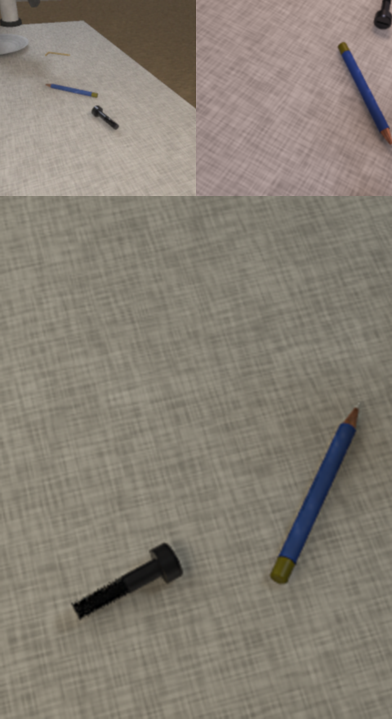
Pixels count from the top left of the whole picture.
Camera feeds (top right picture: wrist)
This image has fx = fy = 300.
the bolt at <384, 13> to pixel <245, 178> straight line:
0.244 meters
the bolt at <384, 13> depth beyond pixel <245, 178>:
0.085 meters
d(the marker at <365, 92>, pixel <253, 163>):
0.133 meters
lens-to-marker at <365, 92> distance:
0.313 meters
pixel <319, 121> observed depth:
0.306 meters
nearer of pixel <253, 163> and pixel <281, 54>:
pixel <253, 163>
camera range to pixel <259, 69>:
0.337 meters
